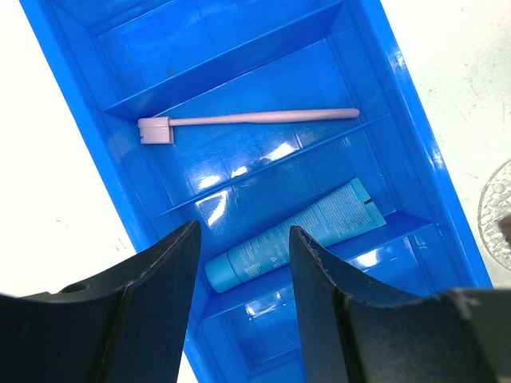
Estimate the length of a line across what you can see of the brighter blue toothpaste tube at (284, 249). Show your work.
Actual size ≈ 14.6 cm
Opposite edges: (214, 289), (371, 200)
Size in pixels = √((371 - 214)² + (289 - 200)²) = 180 px
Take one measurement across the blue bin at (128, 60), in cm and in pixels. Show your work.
Actual size ≈ 19.5 cm
Opposite edges: (118, 211), (410, 77)
Size in pixels = √((410 - 118)² + (211 - 77)²) = 321 px
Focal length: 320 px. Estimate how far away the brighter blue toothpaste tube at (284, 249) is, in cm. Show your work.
Depth = focal length · actual size / size in pixels = 320 · 14.6 / 180 = 26.0 cm
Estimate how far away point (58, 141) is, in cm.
28.0
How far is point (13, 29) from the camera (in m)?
0.273
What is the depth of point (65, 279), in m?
0.291
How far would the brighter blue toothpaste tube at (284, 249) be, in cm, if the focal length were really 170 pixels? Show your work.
Depth = focal length · actual size / size in pixels = 170 · 14.6 / 180 = 13.8 cm
